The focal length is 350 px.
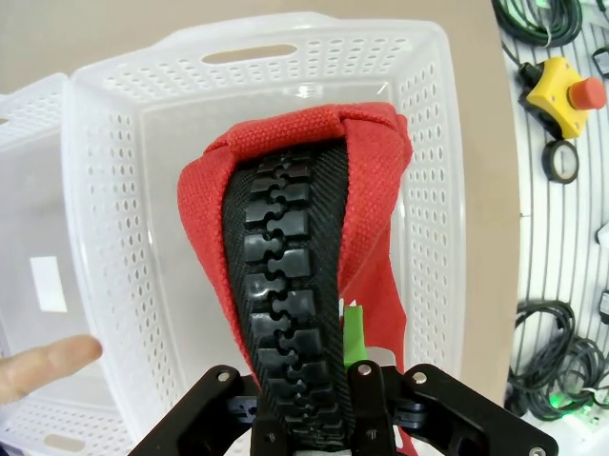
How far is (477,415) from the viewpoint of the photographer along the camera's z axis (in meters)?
0.08

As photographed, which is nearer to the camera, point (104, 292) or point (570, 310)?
point (104, 292)

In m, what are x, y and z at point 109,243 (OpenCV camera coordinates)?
(-0.122, 0.009, 0.193)

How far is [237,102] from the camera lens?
22.8cm

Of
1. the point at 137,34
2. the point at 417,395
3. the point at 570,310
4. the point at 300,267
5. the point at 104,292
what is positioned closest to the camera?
the point at 300,267

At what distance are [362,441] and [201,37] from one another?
0.599 feet

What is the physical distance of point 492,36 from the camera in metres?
0.22

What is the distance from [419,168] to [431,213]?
3.0 cm

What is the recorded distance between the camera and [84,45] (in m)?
0.22

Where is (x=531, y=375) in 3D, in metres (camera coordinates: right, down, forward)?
(0.332, 0.215, 0.397)

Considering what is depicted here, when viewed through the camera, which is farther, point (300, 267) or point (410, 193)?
point (410, 193)

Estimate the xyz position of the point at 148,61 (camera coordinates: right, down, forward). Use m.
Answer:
(-0.085, -0.091, 0.160)

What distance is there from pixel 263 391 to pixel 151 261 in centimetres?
19.8

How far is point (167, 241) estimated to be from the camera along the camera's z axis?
0.24 metres

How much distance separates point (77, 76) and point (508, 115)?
0.990 ft

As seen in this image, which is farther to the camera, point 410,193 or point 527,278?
point 527,278

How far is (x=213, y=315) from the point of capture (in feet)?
0.82

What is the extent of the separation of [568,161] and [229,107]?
41.4 cm

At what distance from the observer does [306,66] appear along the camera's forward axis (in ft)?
0.66

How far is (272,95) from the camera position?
8.97 inches

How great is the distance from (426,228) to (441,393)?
0.432ft

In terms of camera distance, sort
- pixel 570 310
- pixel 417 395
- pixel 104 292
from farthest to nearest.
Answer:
pixel 570 310 → pixel 104 292 → pixel 417 395

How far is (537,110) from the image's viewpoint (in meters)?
0.34
